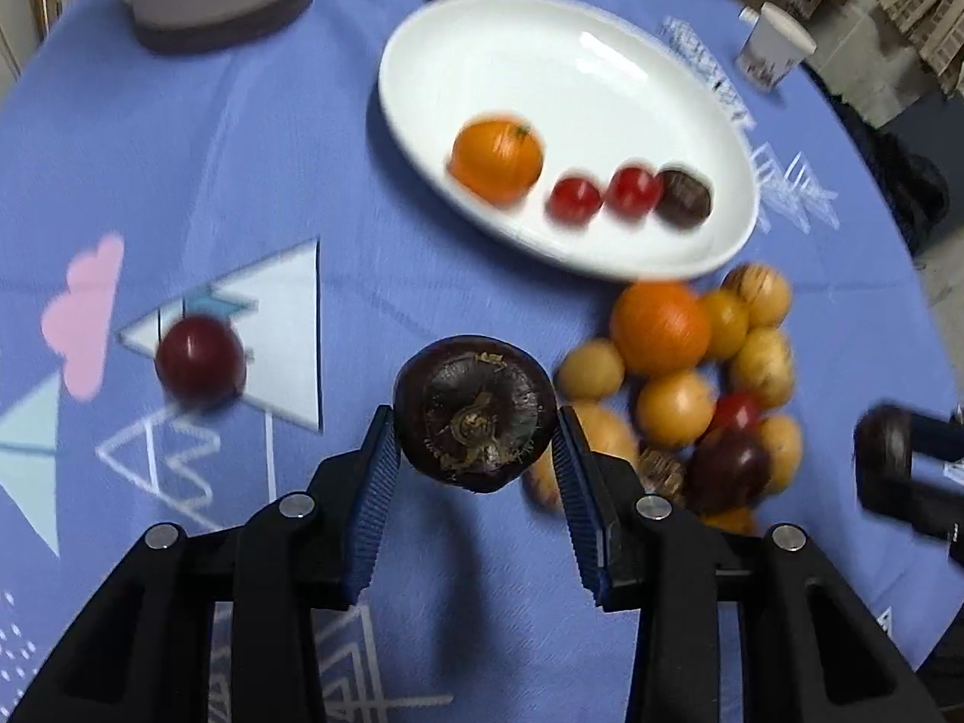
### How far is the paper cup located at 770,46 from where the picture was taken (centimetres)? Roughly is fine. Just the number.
37

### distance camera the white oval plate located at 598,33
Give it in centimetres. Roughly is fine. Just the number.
33

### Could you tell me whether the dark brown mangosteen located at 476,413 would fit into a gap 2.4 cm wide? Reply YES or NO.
NO

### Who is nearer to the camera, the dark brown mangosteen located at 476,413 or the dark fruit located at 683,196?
dark brown mangosteen

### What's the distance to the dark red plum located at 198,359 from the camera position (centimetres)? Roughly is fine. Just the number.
16

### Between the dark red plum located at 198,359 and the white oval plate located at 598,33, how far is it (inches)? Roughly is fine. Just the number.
14

